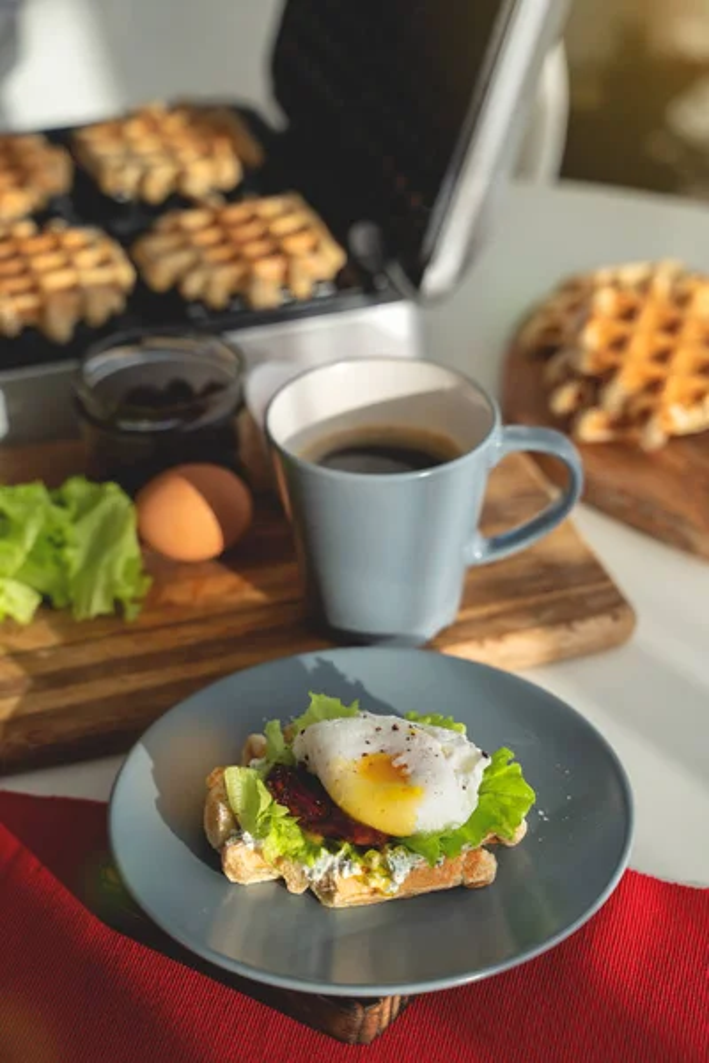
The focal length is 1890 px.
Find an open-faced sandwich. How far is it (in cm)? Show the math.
Position in the image: (364, 805)
Opposite edges: (204, 808), (530, 805)
Apparent size = sqrt((530 - 204)**2 + (808 - 805)**2) = 326 px
True size ~ 12.3 cm
Depth = focal length * true size / apparent size = 1890 * 12.3 / 326 = 71.3 cm
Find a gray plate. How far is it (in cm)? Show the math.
Position in the image: (390, 929)
Opposite edges: (110, 837), (631, 822)
Apparent size = sqrt((631 - 110)**2 + (837 - 822)**2) = 521 px
True size ~ 19.9 cm
Depth = focal length * true size / apparent size = 1890 * 19.9 / 521 = 72.2 cm
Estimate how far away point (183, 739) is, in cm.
77.1
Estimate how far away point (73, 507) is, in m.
0.90
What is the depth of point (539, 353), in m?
1.09
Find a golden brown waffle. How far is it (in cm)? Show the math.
Position in the image: (240, 252)
Opposite edges: (133, 256), (341, 248)
Apparent size = sqrt((341 - 133)**2 + (256 - 248)**2) = 208 px
True size ~ 11.5 cm
Depth = focal length * true size / apparent size = 1890 * 11.5 / 208 = 104.5 cm
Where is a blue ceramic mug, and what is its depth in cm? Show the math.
Position in the image: (397, 489)
Opposite edges: (387, 358), (405, 642)
Apparent size = sqrt((405 - 387)**2 + (642 - 358)**2) = 285 px
True size ~ 12.6 cm
Depth = focal length * true size / apparent size = 1890 * 12.6 / 285 = 83.6 cm
